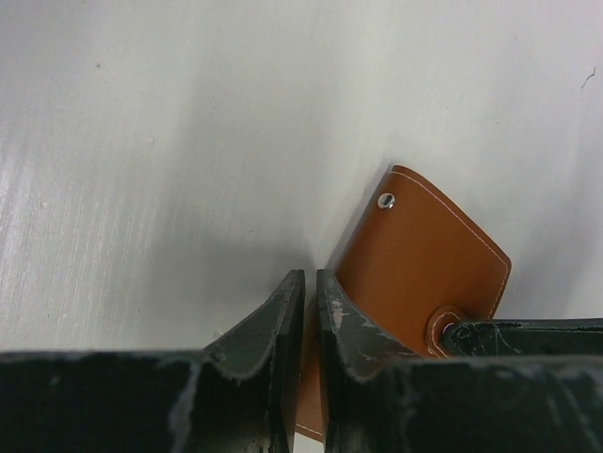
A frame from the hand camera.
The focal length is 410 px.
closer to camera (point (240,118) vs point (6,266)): point (6,266)
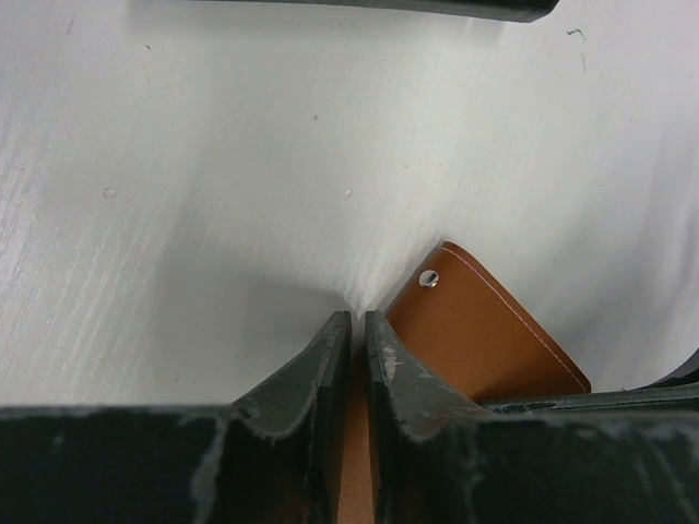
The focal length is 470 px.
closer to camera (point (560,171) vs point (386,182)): point (386,182)
